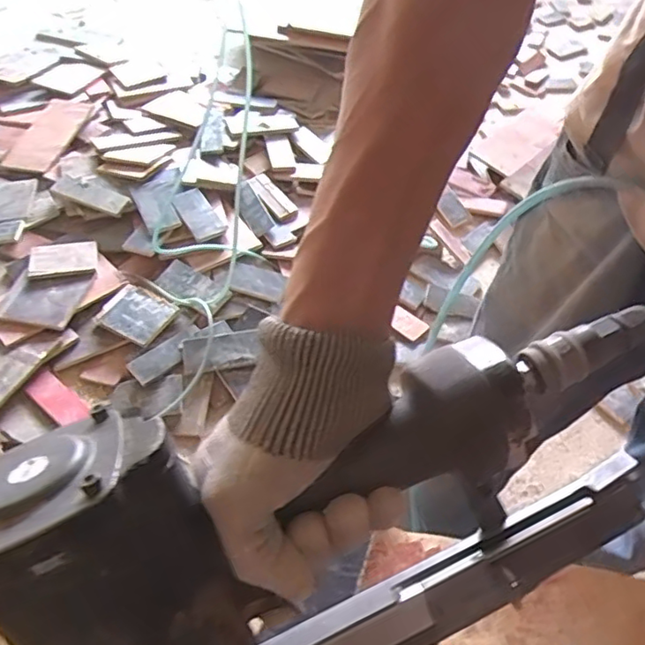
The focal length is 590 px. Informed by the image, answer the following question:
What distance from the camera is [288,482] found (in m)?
0.26

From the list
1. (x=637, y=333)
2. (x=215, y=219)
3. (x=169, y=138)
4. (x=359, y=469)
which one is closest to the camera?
(x=359, y=469)

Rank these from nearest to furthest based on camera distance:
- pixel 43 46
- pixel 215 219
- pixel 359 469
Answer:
pixel 359 469 < pixel 215 219 < pixel 43 46

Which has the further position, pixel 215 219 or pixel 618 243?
pixel 215 219

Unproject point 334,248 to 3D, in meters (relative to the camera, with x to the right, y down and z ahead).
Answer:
(0.006, -0.034, 0.268)

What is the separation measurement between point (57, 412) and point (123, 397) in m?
0.12

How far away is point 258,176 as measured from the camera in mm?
1620

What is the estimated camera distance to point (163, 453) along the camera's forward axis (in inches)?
9.77

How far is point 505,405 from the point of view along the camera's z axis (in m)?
0.28

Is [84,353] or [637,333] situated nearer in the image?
[637,333]

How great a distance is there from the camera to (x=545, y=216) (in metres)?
0.49

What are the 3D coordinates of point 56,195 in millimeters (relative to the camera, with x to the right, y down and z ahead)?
(-667, -319, 1496)

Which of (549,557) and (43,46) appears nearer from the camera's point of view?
(549,557)

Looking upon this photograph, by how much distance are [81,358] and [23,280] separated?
9.92 inches

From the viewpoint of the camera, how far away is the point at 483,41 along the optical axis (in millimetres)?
293

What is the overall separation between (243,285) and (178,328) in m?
0.18

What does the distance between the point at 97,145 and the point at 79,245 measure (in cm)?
36.3

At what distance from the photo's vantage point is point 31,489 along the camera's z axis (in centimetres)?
23.5

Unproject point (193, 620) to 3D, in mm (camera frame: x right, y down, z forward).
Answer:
(-58, 134, 271)

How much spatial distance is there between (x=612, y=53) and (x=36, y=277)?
1.27 metres

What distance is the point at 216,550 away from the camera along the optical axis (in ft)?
0.89

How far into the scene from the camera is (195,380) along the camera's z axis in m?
1.24

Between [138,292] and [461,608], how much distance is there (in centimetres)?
116.7
